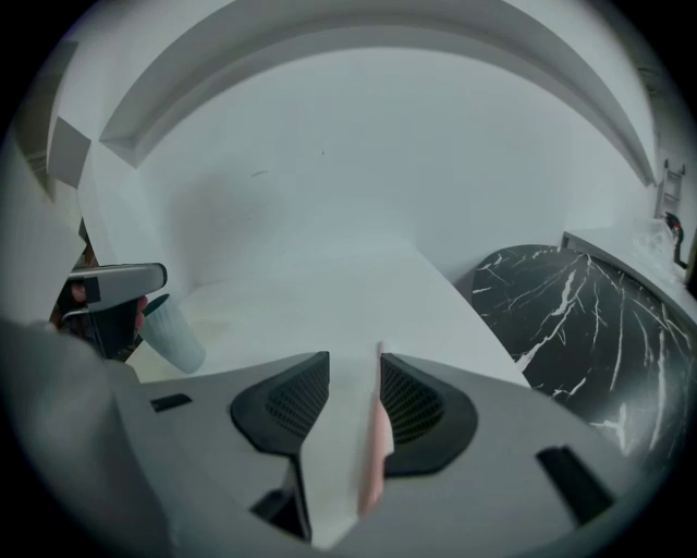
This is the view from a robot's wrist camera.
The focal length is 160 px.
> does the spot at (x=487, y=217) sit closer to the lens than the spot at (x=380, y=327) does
No
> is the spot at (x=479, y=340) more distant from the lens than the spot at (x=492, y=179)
No
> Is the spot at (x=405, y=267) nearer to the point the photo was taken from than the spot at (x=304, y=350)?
No
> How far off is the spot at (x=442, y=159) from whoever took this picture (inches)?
13.6in
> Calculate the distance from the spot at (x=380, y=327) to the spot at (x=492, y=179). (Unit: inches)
21.1in
